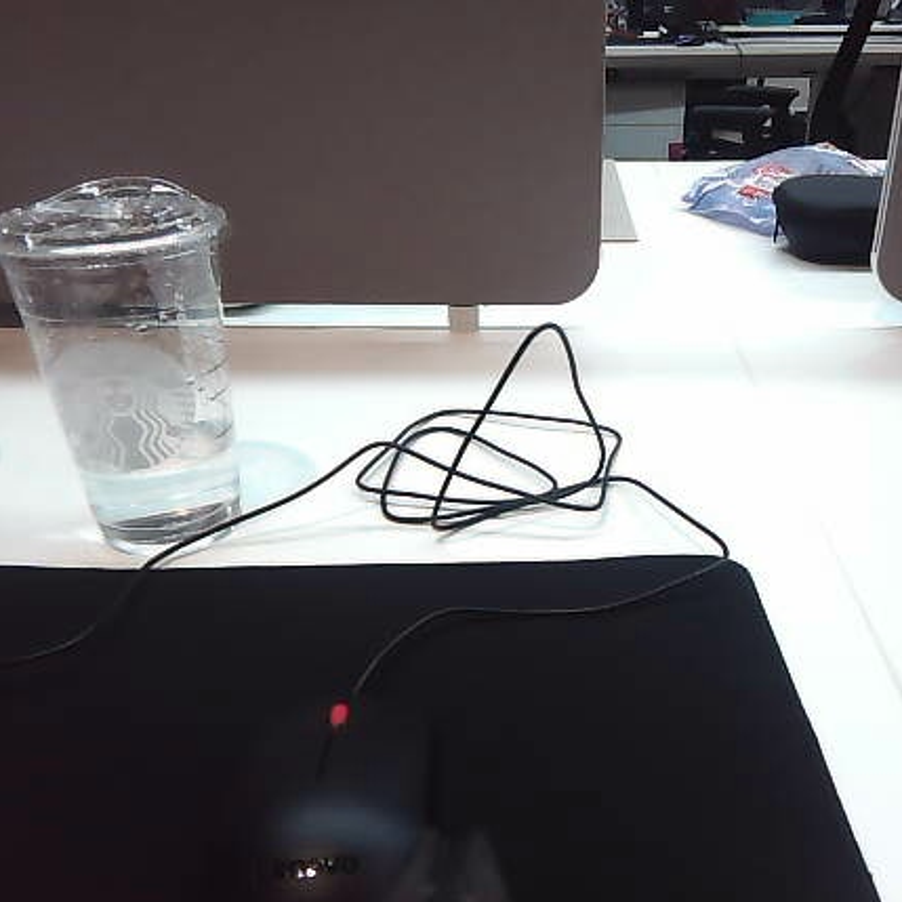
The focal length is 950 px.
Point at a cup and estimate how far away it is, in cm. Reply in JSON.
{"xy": [110, 261], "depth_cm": 37.6}
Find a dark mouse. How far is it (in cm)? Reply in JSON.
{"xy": [331, 818], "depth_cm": 26.2}
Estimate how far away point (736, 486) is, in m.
0.508
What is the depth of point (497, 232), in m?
0.695
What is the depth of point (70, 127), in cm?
65.8
